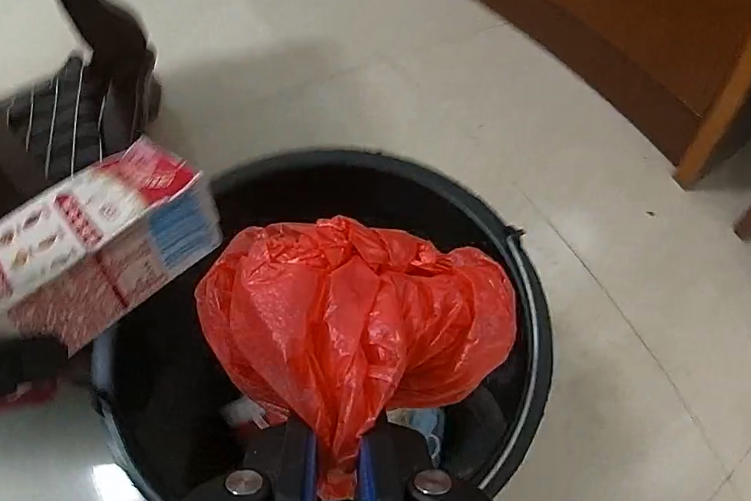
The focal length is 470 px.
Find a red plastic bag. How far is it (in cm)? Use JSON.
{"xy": [332, 322], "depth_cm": 10.0}
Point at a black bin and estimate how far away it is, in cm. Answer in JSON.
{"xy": [162, 388], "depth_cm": 28.3}
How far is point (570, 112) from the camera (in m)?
0.632
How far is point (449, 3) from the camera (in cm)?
80.8
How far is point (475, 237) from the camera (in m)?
0.259
